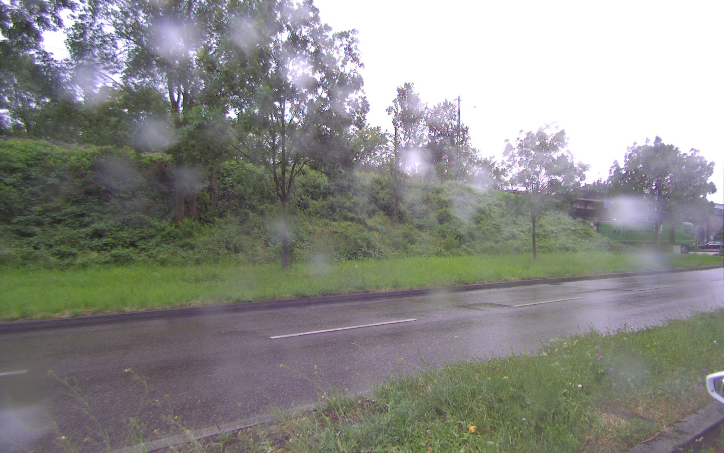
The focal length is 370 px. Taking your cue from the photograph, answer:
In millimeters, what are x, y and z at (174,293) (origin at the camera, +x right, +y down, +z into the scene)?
(-4423, 1426, 8649)

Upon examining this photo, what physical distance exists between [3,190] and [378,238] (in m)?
15.6

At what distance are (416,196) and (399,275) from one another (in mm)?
16085

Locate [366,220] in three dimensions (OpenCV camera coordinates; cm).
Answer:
(10, -51, 2199)

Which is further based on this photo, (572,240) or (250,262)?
(572,240)

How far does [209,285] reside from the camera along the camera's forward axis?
33.5 feet

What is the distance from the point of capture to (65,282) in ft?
31.8

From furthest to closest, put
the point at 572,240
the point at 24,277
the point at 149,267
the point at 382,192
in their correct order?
the point at 572,240 → the point at 382,192 → the point at 149,267 → the point at 24,277

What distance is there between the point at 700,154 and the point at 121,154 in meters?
37.3

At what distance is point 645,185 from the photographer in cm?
2894

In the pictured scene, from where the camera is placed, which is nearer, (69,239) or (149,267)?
(149,267)

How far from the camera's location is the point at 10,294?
774cm

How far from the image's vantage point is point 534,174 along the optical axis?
20.8 m

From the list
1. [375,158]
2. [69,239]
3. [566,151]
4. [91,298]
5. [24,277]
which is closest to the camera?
[91,298]

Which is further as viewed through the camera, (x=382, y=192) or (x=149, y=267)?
(x=382, y=192)

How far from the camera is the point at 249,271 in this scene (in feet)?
41.3

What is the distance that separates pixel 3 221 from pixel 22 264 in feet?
12.1

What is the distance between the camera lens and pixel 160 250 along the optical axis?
562 inches

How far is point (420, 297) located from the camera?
11.8m

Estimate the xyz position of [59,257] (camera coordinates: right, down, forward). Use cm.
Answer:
(-1032, 91, 1252)

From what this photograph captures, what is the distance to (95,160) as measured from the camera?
59.7 ft

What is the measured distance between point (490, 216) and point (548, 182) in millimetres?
8887

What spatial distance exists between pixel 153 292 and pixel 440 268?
9151mm
